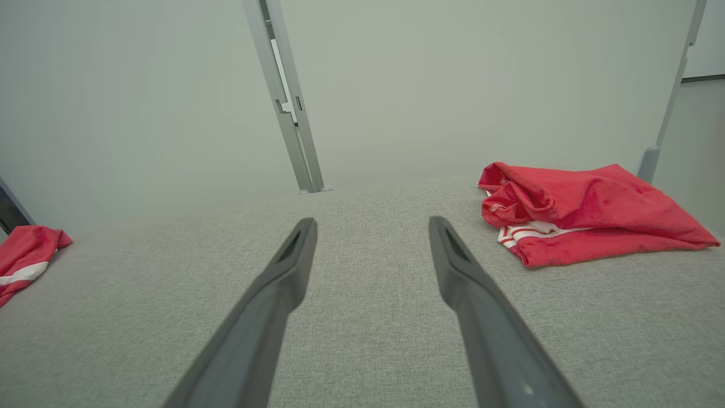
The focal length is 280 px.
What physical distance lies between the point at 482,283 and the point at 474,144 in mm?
761

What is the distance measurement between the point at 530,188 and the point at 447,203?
4.66 inches

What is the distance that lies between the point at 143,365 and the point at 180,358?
0.116 ft

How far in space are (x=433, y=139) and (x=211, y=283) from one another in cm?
63.5

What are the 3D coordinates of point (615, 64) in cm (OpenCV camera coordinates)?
(62.0, -33.9, 65.7)

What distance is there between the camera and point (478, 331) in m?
0.07

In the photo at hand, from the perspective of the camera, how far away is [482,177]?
0.36m

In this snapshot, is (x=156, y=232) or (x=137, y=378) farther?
(x=156, y=232)

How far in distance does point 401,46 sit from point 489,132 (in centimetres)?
32.0

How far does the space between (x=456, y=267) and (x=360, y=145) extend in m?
0.72

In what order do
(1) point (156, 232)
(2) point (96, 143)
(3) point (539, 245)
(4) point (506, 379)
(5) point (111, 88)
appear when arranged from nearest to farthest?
(4) point (506, 379) < (3) point (539, 245) < (1) point (156, 232) < (5) point (111, 88) < (2) point (96, 143)

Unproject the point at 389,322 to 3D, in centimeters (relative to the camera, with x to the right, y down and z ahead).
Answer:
(2.3, 10.1, 23.6)

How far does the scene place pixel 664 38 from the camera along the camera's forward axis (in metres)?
0.62

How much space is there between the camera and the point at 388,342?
22.2cm

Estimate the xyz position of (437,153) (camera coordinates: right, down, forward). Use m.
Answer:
(0.210, -0.136, 0.779)

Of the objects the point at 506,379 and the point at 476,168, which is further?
the point at 476,168

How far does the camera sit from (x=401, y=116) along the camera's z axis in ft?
2.41

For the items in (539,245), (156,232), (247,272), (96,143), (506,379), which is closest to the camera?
(506,379)

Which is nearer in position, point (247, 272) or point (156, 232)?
point (247, 272)

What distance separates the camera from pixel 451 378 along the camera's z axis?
193 mm

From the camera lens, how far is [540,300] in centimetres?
23.3

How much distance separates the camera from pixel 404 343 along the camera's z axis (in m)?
0.22

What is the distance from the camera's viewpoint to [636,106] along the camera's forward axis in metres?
0.70
